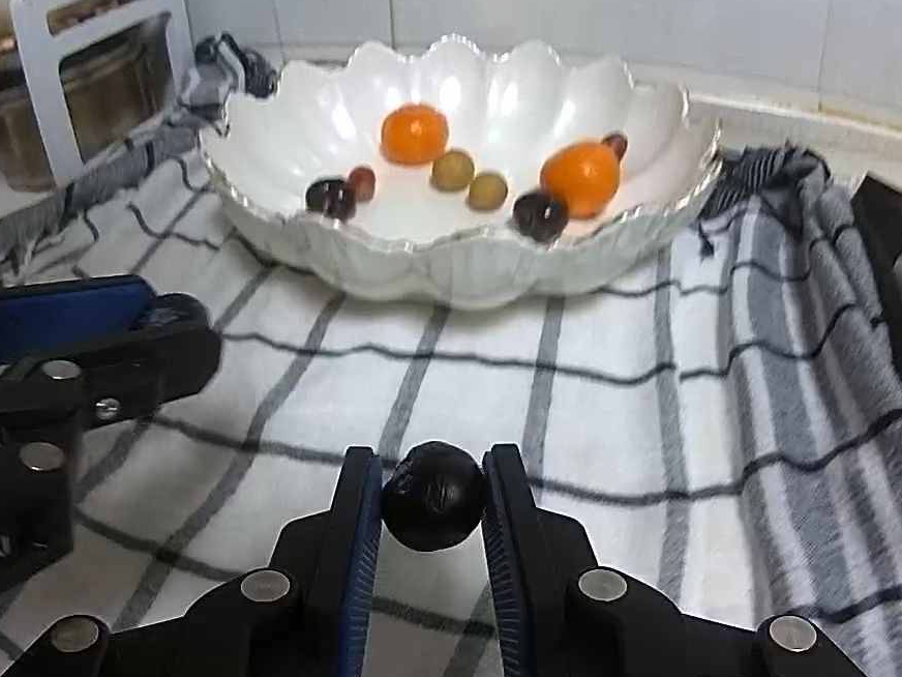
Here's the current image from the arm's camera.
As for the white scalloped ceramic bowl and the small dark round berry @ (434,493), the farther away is the white scalloped ceramic bowl.
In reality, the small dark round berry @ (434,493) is 0.7 inches wide.
